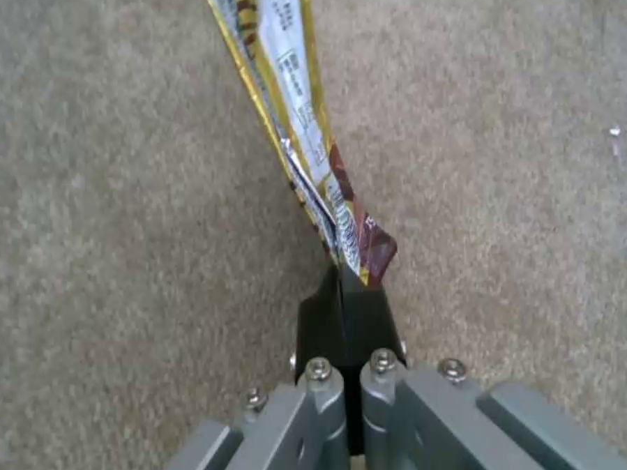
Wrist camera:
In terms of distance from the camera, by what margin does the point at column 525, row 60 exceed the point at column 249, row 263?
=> About 3.5 in.
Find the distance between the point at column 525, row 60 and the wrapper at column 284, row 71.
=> Estimated: 9.0 in.
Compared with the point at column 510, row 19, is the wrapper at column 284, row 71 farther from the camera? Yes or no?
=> No
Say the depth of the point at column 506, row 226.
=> About 7.9 in from the camera.
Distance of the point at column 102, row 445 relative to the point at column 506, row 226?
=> Approximately 8.5 in.
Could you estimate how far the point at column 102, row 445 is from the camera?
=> I'd say 5.0 in.
